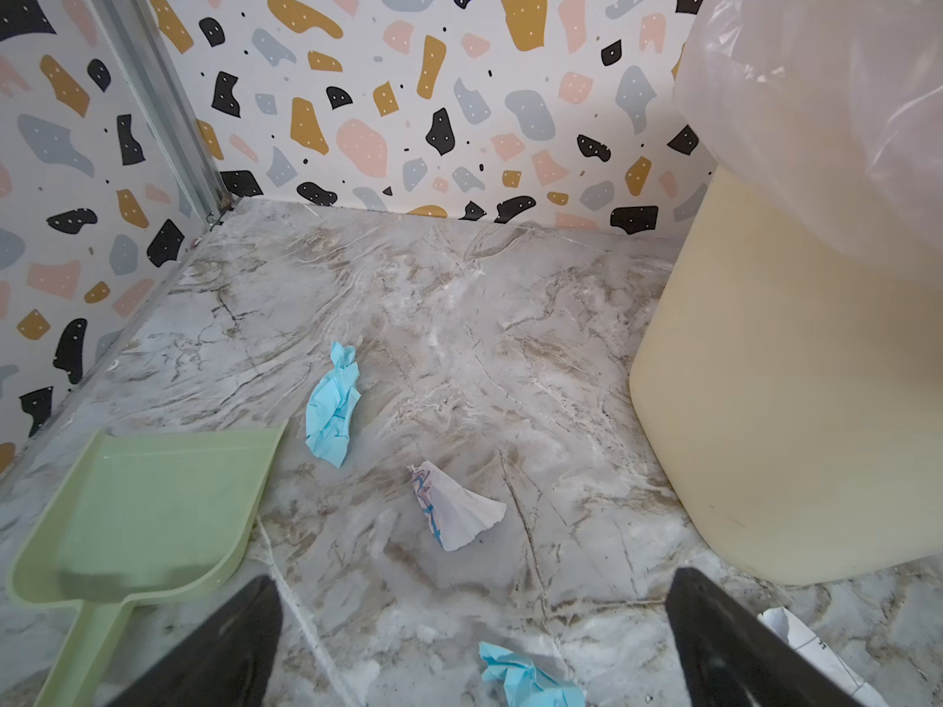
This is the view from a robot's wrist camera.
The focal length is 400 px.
Were the pale green dustpan and the white printed scrap located at (462,514) swapped, would the camera then see the pale green dustpan to the left or right of the white printed scrap located at (462,514)? Answer: right
Which half of the picture (left or right) would you mask so that the pale green dustpan stays visible? Answer: right
In a left-right flipped copy of this image, is the gripper to the left or right of the light blue scrap located at (333,399)? Answer: left
